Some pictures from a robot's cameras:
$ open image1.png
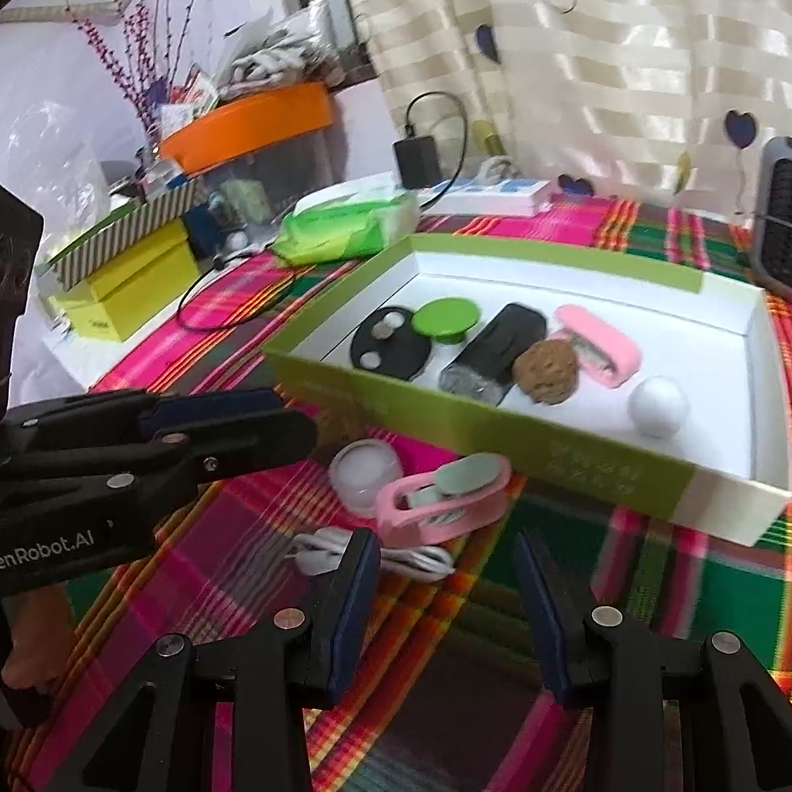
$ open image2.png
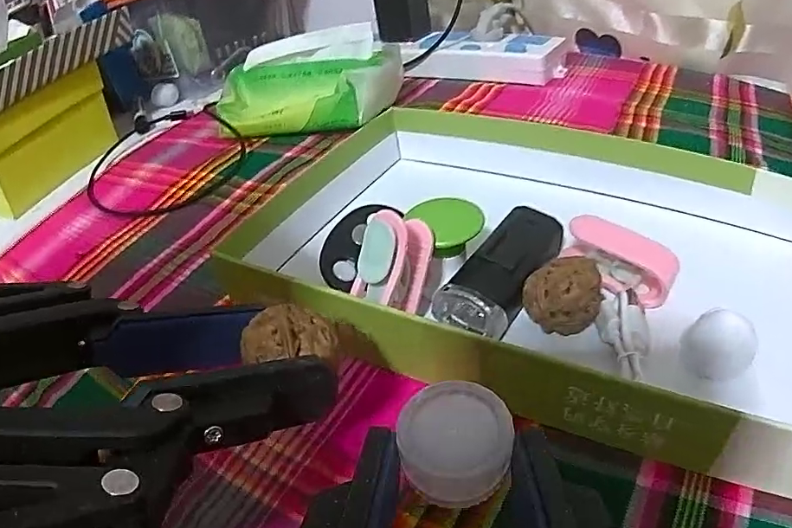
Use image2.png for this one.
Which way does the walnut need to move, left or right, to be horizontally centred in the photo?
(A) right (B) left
B
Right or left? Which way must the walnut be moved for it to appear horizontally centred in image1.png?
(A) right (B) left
B
